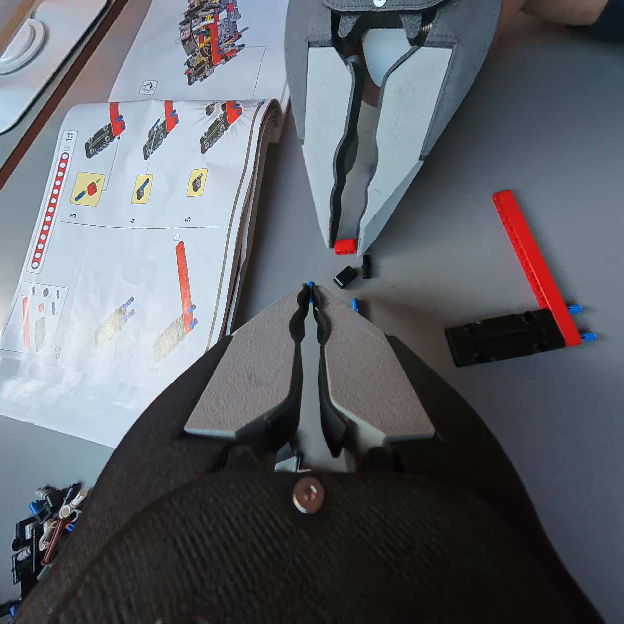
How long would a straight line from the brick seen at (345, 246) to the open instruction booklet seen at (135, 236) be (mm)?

162

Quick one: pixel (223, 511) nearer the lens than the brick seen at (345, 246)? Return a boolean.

True

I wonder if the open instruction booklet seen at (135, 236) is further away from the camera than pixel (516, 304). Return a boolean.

True

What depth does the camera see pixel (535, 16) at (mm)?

192

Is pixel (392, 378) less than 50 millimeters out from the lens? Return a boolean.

False

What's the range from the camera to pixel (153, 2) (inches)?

11.5

